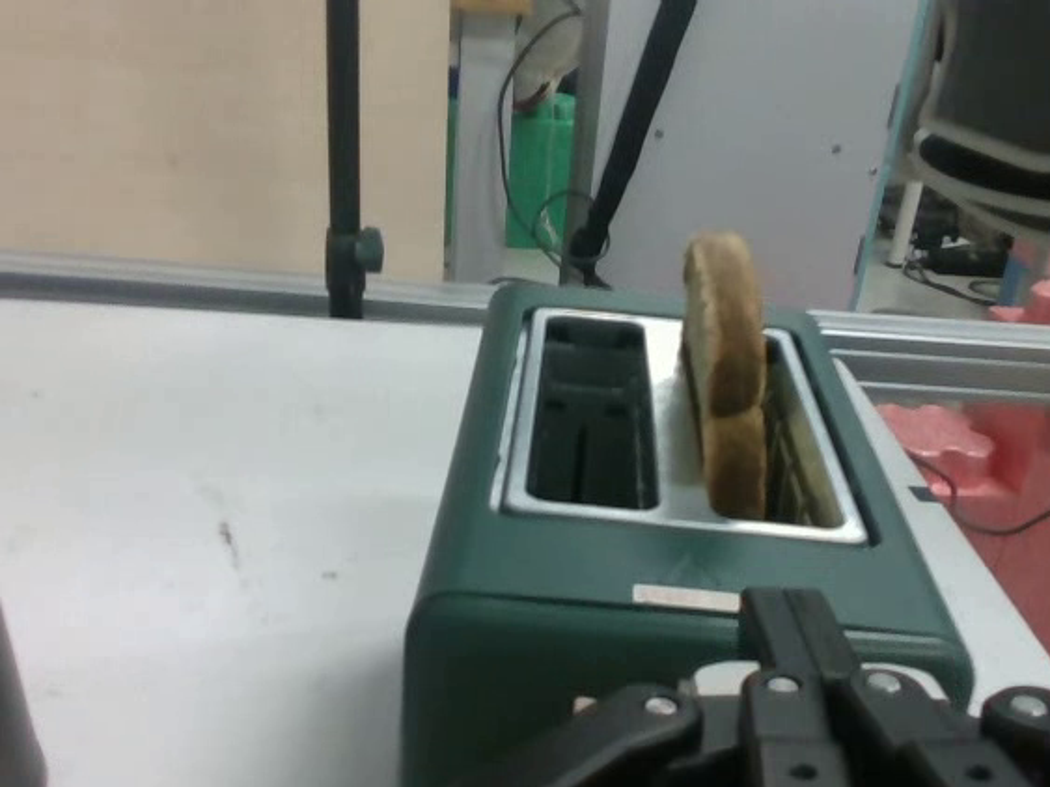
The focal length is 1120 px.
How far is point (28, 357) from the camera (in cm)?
64.4
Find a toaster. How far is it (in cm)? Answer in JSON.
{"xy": [562, 636], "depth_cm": 22.6}
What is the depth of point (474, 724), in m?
0.233
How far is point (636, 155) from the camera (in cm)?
101.8
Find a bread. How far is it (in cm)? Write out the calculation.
Location: (726, 373)
Endpoints: (717, 234), (735, 517)
Size in the image = sqrt((735 - 717)**2 + (517 - 234)**2) = 284 px
True size ~ 7.5 cm
Depth = focal length * true size / size in the image = 1120 * 7.5 / 284 = 29.6 cm
